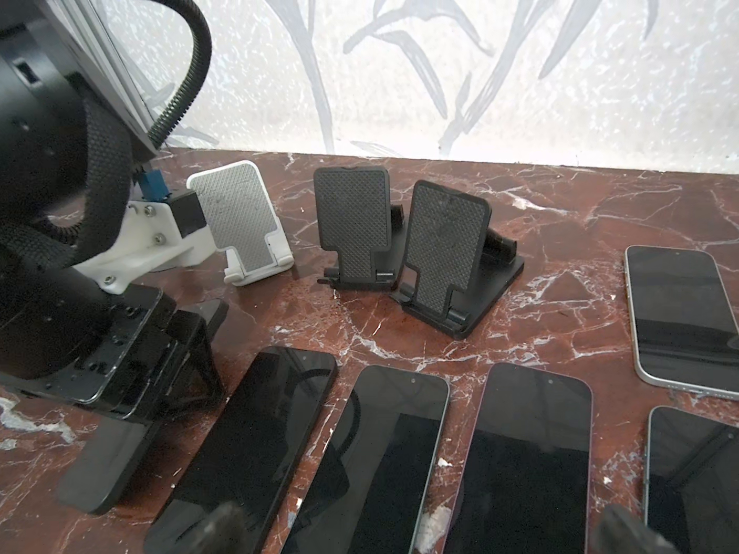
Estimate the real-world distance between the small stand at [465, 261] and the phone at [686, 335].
6.9 in
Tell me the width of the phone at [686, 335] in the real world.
3.1 in
